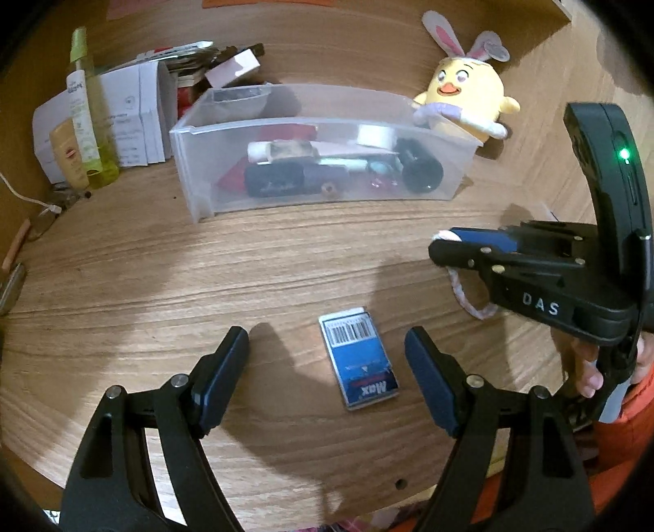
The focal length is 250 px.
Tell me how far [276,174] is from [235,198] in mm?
37

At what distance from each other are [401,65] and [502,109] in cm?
20.4

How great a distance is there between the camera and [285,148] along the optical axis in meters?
0.156

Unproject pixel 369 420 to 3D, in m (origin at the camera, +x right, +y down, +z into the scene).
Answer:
(0.020, 0.075, 0.102)

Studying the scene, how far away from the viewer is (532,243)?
0.446 ft

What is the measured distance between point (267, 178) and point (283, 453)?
17.2cm

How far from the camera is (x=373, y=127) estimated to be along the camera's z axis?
0.156m

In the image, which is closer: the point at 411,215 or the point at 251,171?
the point at 251,171

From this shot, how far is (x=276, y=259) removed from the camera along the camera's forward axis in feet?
0.533

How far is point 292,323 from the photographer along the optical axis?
0.438ft

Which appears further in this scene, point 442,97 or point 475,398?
point 442,97

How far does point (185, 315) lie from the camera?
0.128 meters

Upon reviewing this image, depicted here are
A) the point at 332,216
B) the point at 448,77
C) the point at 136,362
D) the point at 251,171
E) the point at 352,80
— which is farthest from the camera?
the point at 352,80

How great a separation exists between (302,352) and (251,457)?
0.198 feet

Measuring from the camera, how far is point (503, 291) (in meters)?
0.098

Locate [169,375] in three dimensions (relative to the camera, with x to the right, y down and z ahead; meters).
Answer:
(-0.082, 0.058, 0.103)

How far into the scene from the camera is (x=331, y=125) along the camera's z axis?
0.149m

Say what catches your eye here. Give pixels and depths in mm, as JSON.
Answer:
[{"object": "wood-grain desk", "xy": [204, 266], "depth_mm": 152}]
